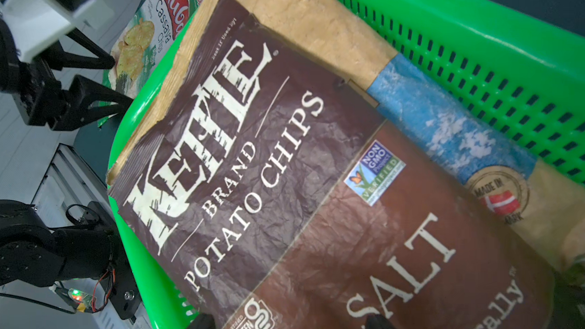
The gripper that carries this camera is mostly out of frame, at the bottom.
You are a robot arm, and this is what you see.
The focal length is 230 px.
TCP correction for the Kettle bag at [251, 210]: Left: 0.021 metres, up: 0.019 metres.
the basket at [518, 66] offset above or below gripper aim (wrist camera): Up: 0.091 metres.
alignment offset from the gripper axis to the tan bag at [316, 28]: Right: 0.018 metres, up: 0.111 metres.
